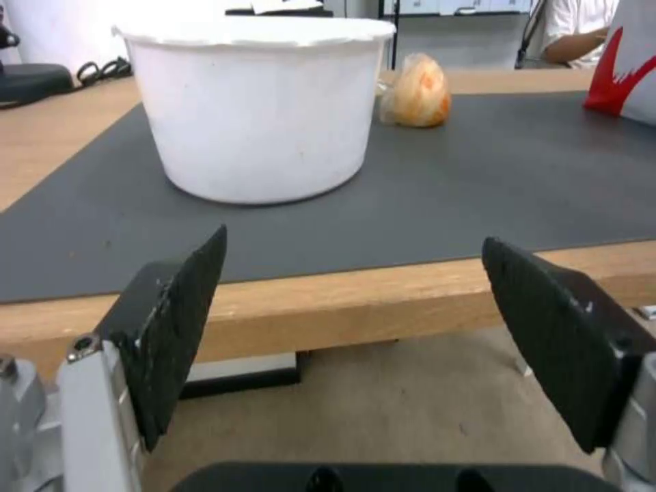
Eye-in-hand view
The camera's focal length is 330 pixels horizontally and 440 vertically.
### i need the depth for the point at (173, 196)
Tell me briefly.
Looks like 27.7 cm.

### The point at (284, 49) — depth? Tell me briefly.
About 21.0 cm.

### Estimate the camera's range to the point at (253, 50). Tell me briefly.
Depth: 20.6 cm.

